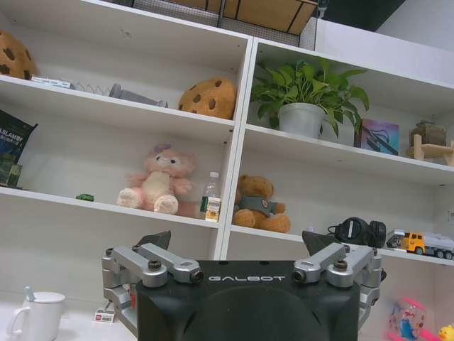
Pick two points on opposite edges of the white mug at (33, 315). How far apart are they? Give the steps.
True size ~ 10.4 cm
Endpoints: (15, 312), (60, 321)
Apparent size = sqrt((60 - 15)**2 + (321 - 312)**2) = 46 px
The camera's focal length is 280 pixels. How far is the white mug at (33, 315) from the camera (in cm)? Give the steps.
Depth = focal length * true size / apparent size = 280 * 10.4 / 46 = 63.3 cm
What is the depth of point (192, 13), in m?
1.27
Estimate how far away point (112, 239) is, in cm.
103.2
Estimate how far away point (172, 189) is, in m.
0.99
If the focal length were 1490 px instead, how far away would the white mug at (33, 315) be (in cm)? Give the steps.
Depth = focal length * true size / apparent size = 1490 * 10.4 / 46 = 336.9 cm
